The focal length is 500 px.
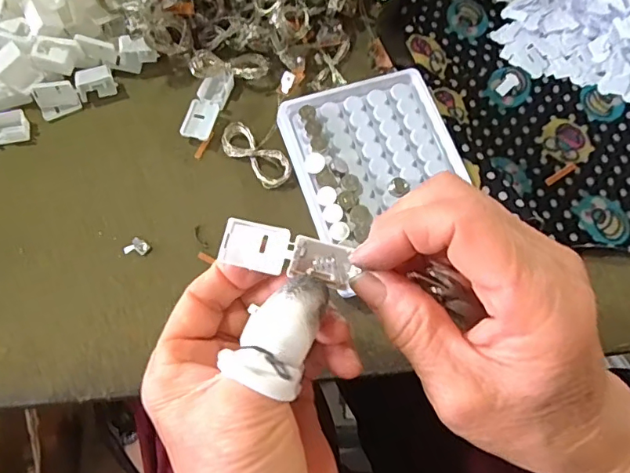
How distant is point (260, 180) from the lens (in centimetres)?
32.7

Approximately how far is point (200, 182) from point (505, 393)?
0.729 feet

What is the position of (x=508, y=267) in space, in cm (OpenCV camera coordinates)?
(6.0, 1.0, 16.8)

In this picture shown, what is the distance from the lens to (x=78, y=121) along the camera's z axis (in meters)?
0.334

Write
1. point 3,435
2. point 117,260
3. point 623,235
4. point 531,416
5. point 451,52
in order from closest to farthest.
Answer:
point 531,416
point 117,260
point 623,235
point 451,52
point 3,435

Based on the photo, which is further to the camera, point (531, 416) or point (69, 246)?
point (69, 246)

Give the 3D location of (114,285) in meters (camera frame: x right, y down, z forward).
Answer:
(-0.124, 0.031, 0.300)

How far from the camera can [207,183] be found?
0.327 m

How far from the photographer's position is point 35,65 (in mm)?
323

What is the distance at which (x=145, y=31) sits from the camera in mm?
318

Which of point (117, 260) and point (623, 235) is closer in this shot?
point (117, 260)

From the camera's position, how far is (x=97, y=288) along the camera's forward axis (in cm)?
29.8

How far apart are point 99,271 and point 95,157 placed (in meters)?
0.081

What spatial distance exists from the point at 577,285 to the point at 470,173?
157 mm

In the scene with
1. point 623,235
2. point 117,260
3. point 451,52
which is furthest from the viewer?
point 451,52

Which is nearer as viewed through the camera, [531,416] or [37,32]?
[531,416]

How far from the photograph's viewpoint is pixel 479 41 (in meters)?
0.373

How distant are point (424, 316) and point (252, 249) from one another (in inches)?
2.84

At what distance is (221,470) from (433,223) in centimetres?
11.1

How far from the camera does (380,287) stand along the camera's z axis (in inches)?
7.92

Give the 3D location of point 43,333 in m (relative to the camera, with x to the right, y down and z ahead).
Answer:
(-0.164, 0.059, 0.286)

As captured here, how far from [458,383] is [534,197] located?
0.193 metres

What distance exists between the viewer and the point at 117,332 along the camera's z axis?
29.1cm
